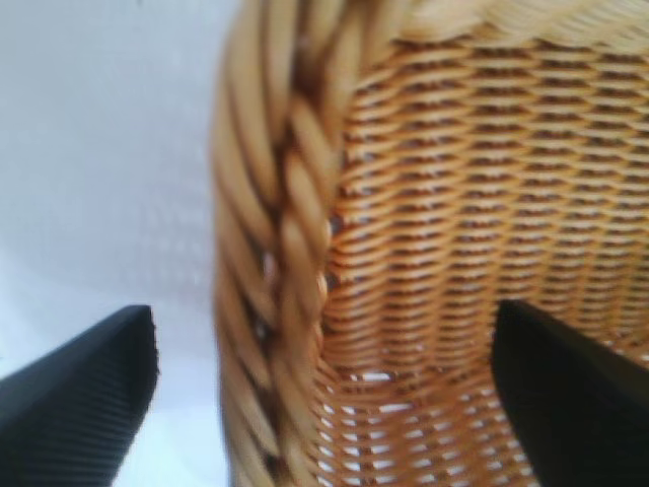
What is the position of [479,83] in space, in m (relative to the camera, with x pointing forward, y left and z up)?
(0.152, -0.043, 0.042)

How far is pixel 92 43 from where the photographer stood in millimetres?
133

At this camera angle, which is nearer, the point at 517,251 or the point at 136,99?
the point at 136,99

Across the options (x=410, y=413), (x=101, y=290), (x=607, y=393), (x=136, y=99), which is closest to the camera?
(x=607, y=393)

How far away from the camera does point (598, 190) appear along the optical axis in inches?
7.14

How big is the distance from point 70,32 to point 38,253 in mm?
64

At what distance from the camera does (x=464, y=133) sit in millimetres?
158

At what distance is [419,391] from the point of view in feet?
0.645

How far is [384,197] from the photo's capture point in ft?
0.519

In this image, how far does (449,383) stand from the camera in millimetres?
201

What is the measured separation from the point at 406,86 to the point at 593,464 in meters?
0.100

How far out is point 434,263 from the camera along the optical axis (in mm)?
175

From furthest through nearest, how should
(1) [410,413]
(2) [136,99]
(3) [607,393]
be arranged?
(1) [410,413] > (2) [136,99] > (3) [607,393]

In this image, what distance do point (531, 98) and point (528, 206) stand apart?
0.120 ft

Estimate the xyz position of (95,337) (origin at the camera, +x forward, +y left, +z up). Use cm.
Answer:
(10.0, 4.5, -2.0)

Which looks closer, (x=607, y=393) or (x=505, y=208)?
(x=607, y=393)

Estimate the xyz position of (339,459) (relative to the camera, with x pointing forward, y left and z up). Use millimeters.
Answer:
(177, -3, -77)

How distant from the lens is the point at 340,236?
160 millimetres

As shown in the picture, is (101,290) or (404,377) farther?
(404,377)

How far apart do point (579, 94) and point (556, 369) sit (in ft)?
0.330

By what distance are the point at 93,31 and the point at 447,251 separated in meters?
0.121

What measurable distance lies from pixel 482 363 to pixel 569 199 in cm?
7.1

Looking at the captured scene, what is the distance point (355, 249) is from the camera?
0.162m
